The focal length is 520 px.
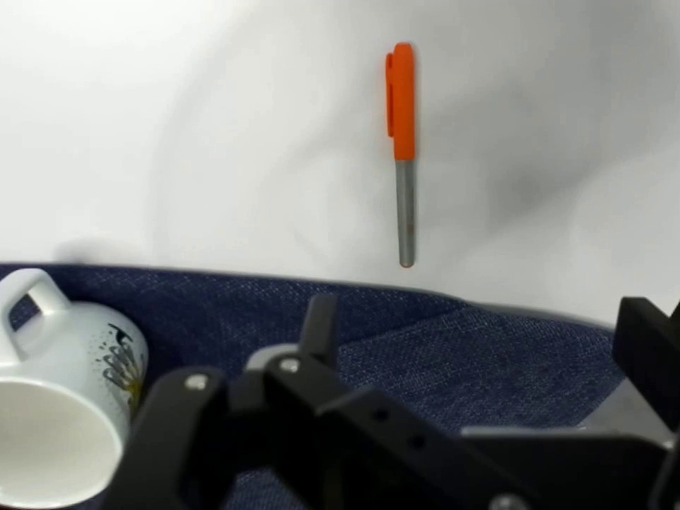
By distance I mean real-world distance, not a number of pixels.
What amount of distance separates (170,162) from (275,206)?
0.209 feet

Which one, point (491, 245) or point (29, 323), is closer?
point (29, 323)

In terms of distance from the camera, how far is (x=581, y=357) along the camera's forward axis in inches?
15.39

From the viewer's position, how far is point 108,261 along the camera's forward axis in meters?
0.33

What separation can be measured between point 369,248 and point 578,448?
25.2 centimetres

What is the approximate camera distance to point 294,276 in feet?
1.13

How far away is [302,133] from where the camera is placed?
0.986ft

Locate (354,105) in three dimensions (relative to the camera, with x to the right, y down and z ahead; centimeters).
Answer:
(0.8, -8.4, 29.4)

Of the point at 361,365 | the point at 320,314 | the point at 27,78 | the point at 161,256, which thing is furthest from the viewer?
the point at 361,365

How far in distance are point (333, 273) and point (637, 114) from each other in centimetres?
21.2

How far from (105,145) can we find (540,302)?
29.7 centimetres

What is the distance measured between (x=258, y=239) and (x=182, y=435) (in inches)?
9.48

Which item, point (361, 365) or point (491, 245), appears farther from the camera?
point (361, 365)

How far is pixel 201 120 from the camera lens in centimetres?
29.5

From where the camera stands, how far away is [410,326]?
1.191 feet

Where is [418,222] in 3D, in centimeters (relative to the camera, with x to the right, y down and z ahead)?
(5.0, -2.1, 32.9)

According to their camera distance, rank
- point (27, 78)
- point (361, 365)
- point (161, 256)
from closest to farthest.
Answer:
point (27, 78), point (161, 256), point (361, 365)

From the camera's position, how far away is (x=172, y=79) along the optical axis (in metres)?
0.28

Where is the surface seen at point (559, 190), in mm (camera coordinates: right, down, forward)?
(140, -41, 324)

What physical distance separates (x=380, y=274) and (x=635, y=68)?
0.20 meters

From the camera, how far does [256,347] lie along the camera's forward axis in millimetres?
357

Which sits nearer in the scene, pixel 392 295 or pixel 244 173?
pixel 244 173

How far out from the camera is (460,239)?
1.106 feet
